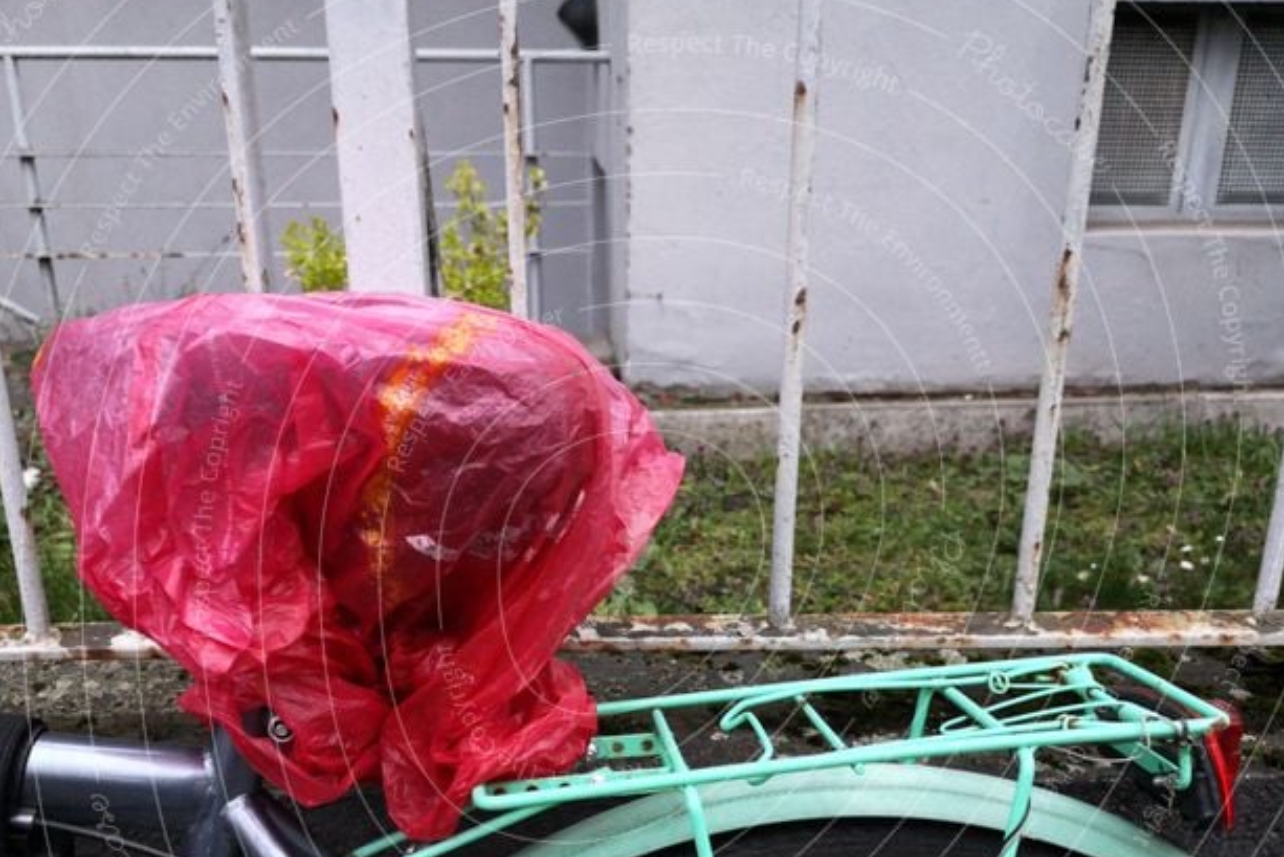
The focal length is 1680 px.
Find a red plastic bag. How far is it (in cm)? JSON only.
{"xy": [359, 522], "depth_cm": 89.0}
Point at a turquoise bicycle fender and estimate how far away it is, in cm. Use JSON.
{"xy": [778, 807], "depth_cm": 101.4}
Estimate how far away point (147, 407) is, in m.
0.85
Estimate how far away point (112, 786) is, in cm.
97.5
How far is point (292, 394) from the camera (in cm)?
85.0
